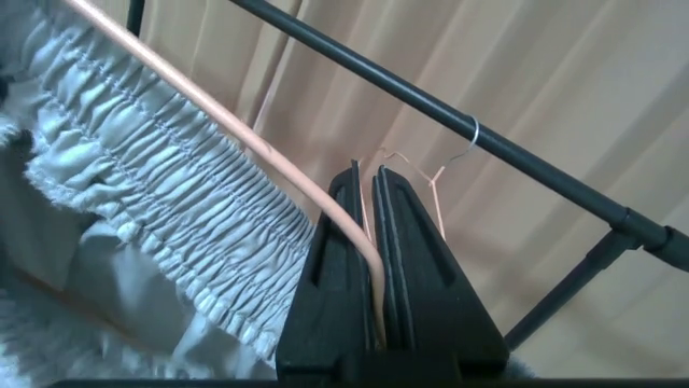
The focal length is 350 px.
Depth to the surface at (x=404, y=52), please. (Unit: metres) 0.594 m
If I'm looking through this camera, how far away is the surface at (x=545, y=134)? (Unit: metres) 0.572 m
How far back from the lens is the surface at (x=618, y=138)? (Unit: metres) 0.536 m
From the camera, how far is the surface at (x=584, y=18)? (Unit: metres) 0.491 m
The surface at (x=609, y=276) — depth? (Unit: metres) 0.635 m
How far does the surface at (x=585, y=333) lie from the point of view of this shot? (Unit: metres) 0.694 m
